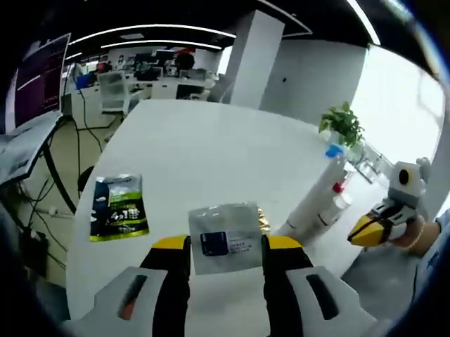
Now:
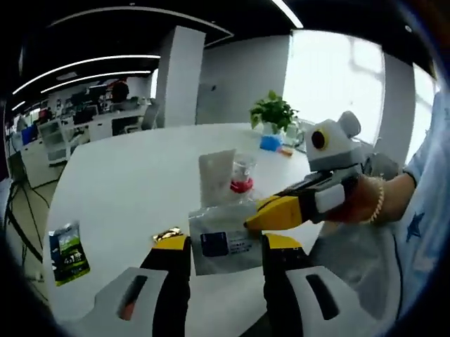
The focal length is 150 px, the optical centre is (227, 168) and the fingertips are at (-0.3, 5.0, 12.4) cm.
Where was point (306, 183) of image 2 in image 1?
[385, 209]
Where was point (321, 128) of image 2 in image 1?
[408, 169]
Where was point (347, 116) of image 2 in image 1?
[424, 164]
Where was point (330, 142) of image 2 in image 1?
[411, 183]
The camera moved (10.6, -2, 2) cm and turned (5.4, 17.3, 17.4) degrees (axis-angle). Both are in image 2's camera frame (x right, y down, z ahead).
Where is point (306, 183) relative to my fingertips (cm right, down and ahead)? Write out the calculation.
Match in image 1: (385, 209)
Lens distortion: too large to triangulate
Depth by eye ≈ 15.9 cm
Right of the camera ≈ 9.4 cm
Down from the camera ≈ 1.8 cm
Offset = (right, down, depth) − fingertips = (9.4, 1.8, 15.9) − (-0.3, 5.0, 12.4) = (9.7, -3.2, 3.5) cm
Would closing now pinch that exact spot? no
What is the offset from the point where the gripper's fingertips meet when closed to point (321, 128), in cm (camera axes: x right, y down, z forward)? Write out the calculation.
Match in image 1: (408, 169)
Lens distortion: too large to triangulate
Depth by eye ≈ 15.3 cm
Right of the camera ≈ 11.6 cm
Down from the camera ≈ -4.9 cm
Offset = (right, down, depth) − fingertips = (11.6, -4.9, 15.3) − (-0.3, 5.0, 12.4) = (11.9, -9.9, 2.9) cm
Would closing now pinch that exact spot? no
